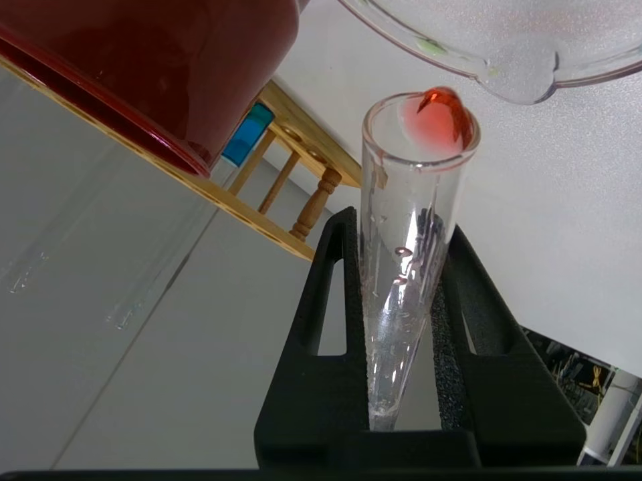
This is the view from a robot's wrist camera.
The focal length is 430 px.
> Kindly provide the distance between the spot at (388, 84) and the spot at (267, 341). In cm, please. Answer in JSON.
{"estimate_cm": 49.2}
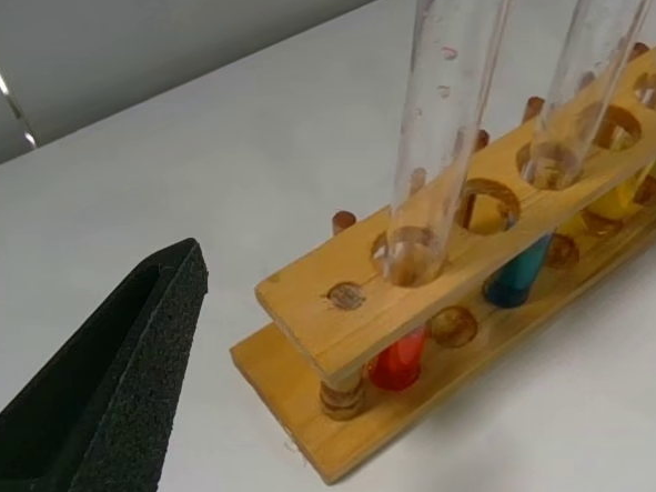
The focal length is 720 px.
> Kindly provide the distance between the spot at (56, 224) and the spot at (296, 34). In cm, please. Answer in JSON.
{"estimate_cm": 16.8}
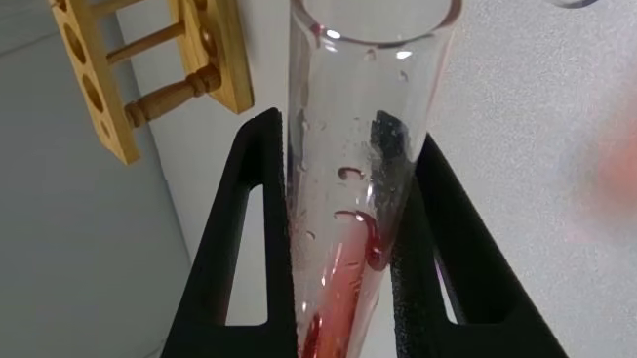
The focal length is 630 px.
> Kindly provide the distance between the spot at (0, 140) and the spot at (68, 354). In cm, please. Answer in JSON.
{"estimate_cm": 27.2}
